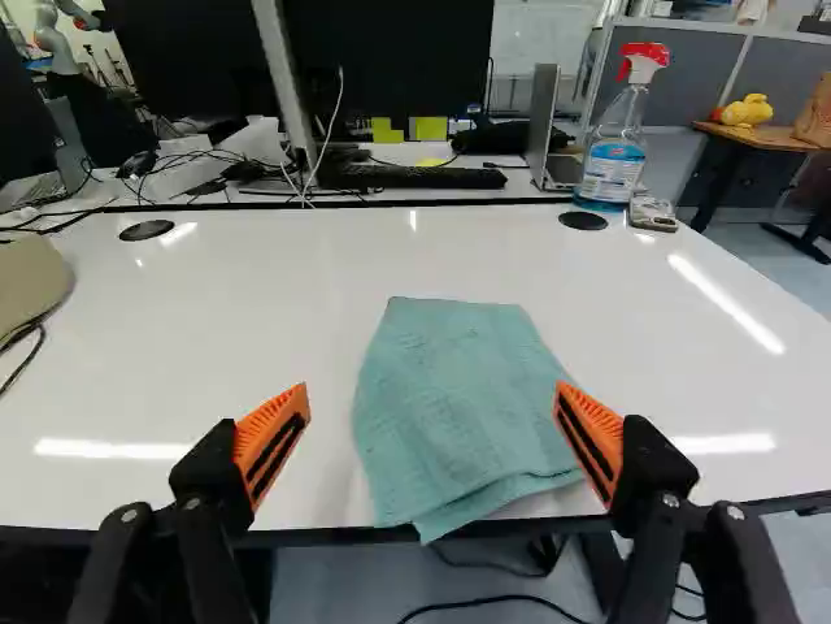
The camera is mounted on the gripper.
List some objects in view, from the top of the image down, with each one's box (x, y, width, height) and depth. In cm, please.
black monitor: [282, 0, 213, 120], 50.6 cm
black monitor: [104, 0, 174, 118], 47.6 cm
clear spray bottle: [575, 43, 95, 166], 57.5 cm
silver laptop: [525, 64, 57, 128], 73.5 cm
yellow rubber duck: [718, 94, 56, 35], 194.0 cm
wooden desk: [691, 121, 140, 143], 184.2 cm
black keyboard: [317, 164, 189, 26], 71.3 cm
teal cloth: [352, 298, 230, 245], 23.3 cm

